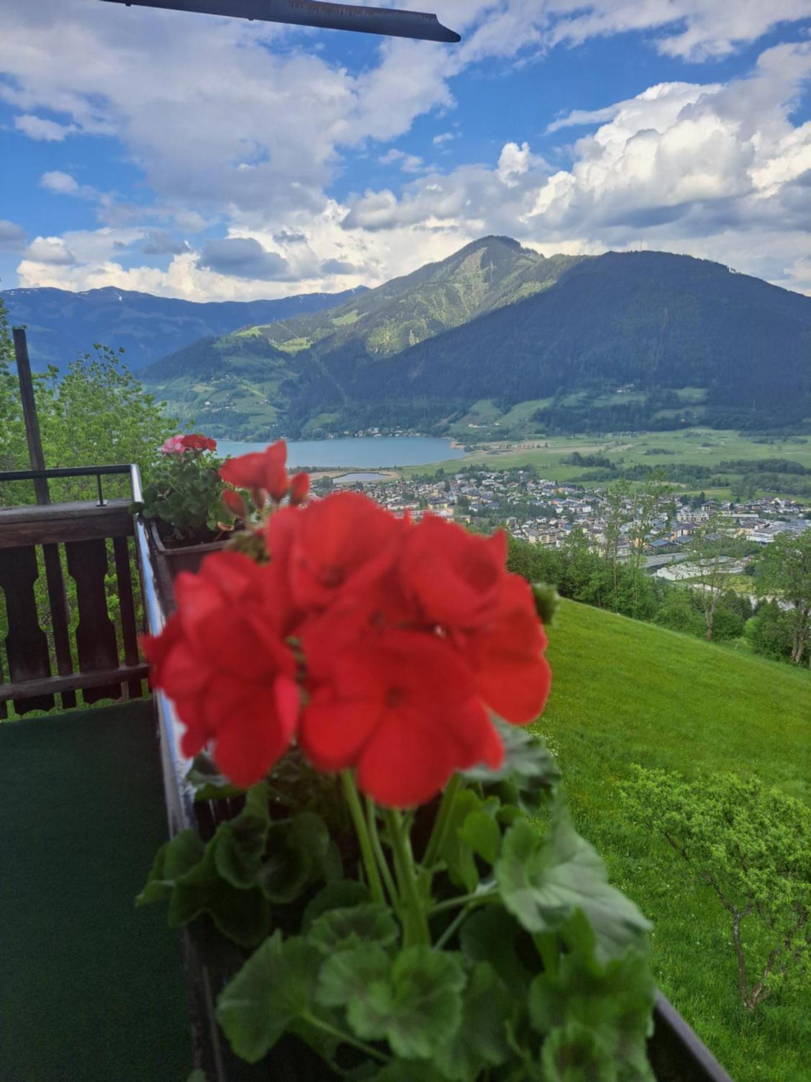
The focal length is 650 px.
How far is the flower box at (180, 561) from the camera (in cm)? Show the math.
Edges: (166, 525), (166, 616)
Physical span: about 20.2 cm
Span in pixels = 616 - 525 = 91 px
Depth = focal length * physical span / span in pixels = 650 * 20.2 / 91 = 144.3 cm
